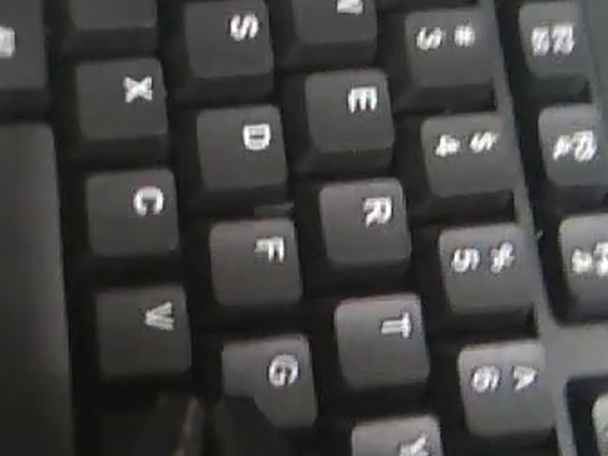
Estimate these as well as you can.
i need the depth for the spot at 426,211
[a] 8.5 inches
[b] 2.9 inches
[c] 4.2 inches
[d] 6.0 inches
[d] 6.0 inches
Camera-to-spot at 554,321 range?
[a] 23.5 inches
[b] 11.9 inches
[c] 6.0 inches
[c] 6.0 inches
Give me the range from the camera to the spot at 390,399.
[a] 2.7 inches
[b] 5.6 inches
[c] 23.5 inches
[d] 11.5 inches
[b] 5.6 inches
